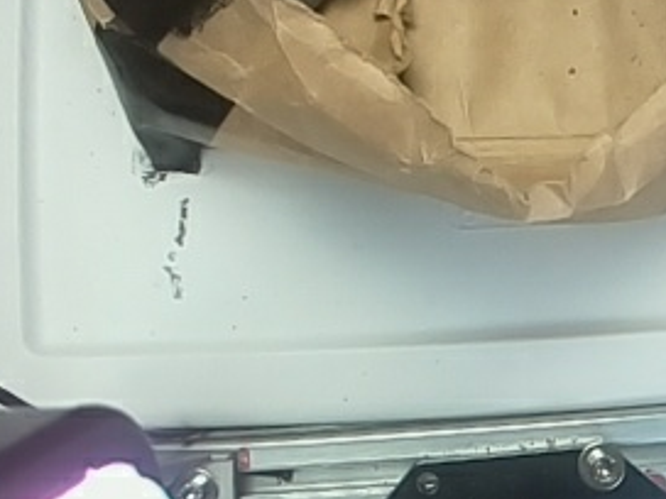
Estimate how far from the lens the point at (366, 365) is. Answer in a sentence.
Measured from the camera, the point at (366, 365) is 29.0 centimetres away.

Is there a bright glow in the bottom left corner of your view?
Yes, there is.

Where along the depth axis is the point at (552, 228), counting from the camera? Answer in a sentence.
The z-distance from the camera to the point at (552, 228) is 28.2 centimetres.

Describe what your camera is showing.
A crumpled brown paper item with a dark strip at its left sits on a white surface with small dark marks, and metal and black hardware runs along the bottom edge.

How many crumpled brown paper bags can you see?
You can see one crumpled brown paper bag.

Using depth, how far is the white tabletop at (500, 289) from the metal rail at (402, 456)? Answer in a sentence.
The segment joining the white tabletop at (500, 289) and the metal rail at (402, 456) has a length of 6.7 centimetres.

